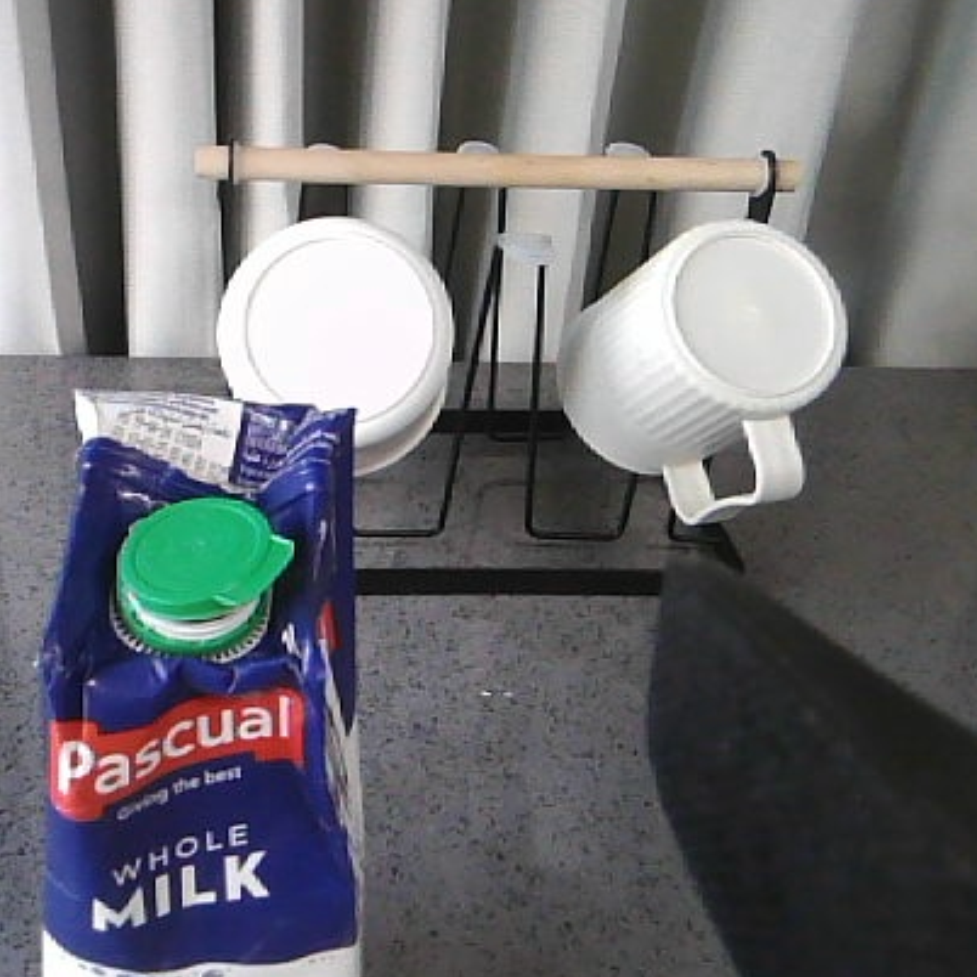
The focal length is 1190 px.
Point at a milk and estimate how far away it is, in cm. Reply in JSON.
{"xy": [207, 774], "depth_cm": 23.4}
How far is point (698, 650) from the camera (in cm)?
9.8
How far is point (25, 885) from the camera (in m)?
0.385
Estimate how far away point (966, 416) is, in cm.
66.3
